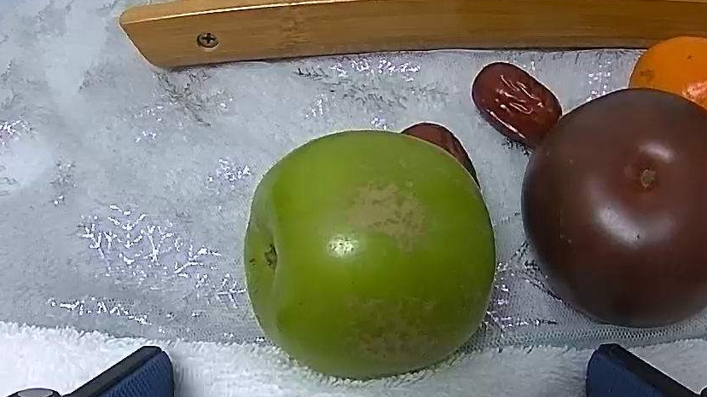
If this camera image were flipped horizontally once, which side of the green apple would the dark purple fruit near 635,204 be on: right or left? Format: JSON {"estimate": "left"}
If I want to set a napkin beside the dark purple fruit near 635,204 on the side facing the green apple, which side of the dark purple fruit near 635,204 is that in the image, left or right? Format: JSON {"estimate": "left"}
